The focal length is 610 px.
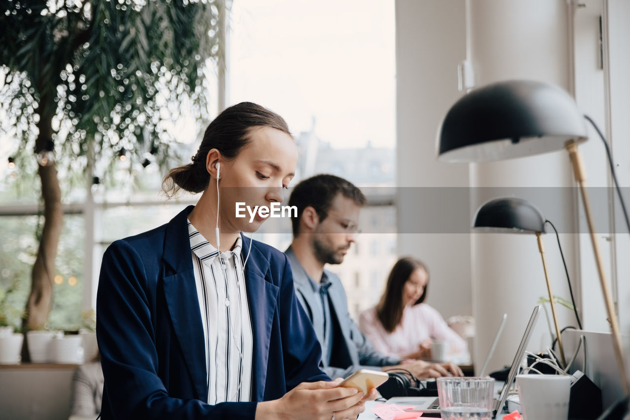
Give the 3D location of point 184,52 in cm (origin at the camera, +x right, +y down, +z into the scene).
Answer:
(-88, -106, 408)

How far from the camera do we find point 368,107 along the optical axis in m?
5.65

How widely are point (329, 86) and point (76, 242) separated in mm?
2873

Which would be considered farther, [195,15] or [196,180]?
[195,15]

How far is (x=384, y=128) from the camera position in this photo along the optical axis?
5.61 m

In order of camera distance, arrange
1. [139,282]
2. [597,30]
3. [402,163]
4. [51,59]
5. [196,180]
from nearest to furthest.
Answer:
[139,282], [196,180], [597,30], [51,59], [402,163]

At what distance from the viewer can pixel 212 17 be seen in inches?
166

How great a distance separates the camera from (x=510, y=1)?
289cm

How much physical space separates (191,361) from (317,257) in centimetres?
125

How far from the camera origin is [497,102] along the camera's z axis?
854 mm

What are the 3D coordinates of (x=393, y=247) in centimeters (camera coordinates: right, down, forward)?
(72, 34, 550)

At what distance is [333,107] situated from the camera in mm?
5727

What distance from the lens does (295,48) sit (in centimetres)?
581

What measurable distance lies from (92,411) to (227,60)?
3.53 meters

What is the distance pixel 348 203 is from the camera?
2578 millimetres

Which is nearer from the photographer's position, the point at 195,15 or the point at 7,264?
the point at 195,15

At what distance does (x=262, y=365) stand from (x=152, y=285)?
1.04 ft

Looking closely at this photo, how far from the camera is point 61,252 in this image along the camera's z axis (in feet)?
19.2

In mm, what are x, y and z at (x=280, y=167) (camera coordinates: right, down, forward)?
(-79, -99, 1405)

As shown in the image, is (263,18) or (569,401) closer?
(569,401)

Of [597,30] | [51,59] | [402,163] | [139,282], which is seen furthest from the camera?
[402,163]

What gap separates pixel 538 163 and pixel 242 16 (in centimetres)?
316

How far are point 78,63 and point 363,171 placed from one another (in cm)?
273
